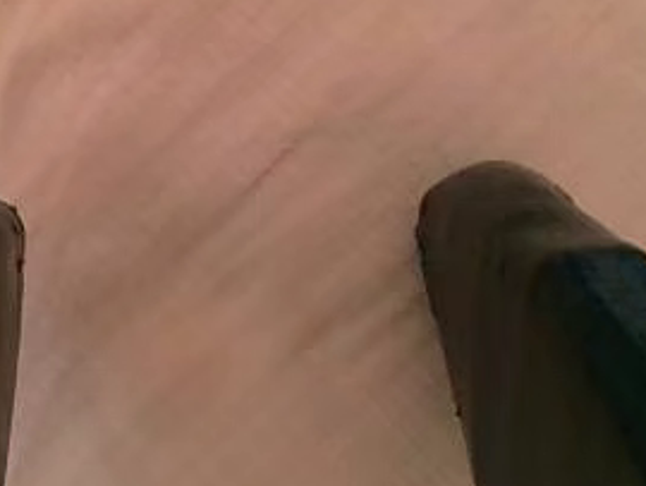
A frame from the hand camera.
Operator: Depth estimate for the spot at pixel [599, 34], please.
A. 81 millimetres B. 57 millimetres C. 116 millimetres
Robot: C. 116 millimetres
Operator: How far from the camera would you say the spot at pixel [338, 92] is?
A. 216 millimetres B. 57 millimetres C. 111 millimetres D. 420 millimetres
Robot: C. 111 millimetres
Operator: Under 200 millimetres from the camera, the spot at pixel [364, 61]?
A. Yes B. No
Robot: A. Yes
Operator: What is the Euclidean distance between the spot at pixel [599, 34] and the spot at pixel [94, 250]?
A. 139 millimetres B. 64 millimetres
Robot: B. 64 millimetres
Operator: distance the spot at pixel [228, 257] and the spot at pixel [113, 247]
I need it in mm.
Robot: 14 millimetres
